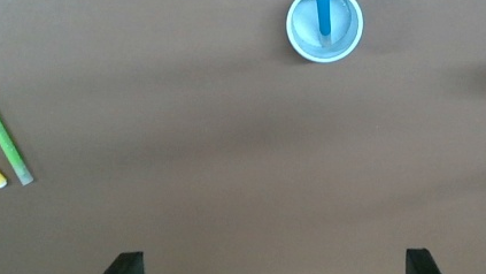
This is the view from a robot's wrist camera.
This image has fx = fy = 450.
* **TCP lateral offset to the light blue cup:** right 2.9cm
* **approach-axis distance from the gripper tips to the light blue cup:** 39.7cm
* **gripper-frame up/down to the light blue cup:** up 6.7cm
